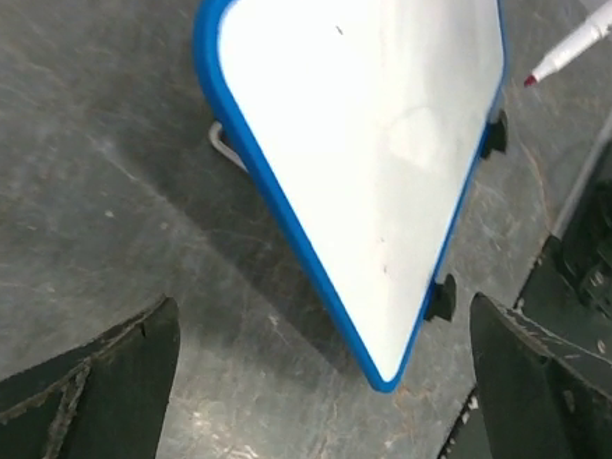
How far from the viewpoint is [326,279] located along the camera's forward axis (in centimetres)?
21.2

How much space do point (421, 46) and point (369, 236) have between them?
0.351 ft

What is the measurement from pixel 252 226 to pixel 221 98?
0.15m

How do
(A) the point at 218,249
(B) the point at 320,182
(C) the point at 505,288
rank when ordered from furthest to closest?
(C) the point at 505,288 → (A) the point at 218,249 → (B) the point at 320,182

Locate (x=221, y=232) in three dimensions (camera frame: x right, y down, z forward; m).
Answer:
(-0.044, 0.002, 0.291)

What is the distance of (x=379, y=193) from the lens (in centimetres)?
25.1

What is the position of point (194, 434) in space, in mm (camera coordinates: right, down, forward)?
(-50, 93, 248)

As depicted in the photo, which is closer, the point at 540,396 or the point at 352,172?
the point at 540,396

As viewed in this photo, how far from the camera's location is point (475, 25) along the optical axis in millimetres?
358

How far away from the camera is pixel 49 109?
10.63 inches

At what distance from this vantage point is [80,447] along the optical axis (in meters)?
0.09

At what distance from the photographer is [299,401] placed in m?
0.28

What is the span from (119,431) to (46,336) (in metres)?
0.15

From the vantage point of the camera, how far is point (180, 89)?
0.31m

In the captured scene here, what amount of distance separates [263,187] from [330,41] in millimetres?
67

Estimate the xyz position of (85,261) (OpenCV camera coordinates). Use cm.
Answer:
(-10.0, 1.5, 25.2)

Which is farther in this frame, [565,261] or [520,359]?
[565,261]

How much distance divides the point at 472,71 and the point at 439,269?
137 millimetres

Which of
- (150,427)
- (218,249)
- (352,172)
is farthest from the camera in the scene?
(218,249)

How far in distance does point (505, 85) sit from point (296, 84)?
347 mm

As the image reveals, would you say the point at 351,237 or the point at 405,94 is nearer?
the point at 351,237

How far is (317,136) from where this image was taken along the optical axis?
0.656ft

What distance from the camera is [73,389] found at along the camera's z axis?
9.3 cm
